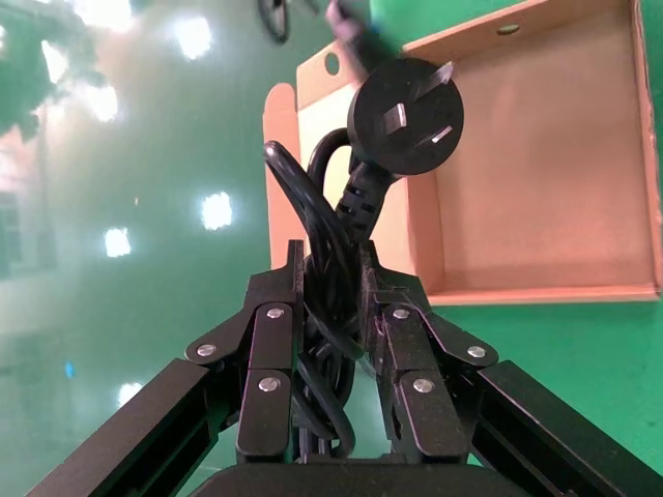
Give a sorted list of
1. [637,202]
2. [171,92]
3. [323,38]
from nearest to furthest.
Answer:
[637,202], [323,38], [171,92]

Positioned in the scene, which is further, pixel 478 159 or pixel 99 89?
pixel 99 89

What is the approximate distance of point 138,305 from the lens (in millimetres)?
807

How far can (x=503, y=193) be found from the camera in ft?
1.40

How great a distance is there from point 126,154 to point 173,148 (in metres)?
0.14

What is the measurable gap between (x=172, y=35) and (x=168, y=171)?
213mm

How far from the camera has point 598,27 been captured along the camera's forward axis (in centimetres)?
38.2

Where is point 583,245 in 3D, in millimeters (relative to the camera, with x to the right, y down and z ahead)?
(214, -2, 395)

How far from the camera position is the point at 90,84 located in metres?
0.85

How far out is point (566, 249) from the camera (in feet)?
1.32

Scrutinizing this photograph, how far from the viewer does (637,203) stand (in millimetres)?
373

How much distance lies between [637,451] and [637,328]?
10.2 centimetres

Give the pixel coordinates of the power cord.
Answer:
[334, 249]

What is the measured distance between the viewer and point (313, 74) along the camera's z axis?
525 mm

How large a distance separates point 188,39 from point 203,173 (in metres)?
0.21

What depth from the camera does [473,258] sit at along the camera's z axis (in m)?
0.44

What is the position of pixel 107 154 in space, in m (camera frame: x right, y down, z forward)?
(-0.427, -0.178, 0.832)

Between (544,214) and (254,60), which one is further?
(254,60)
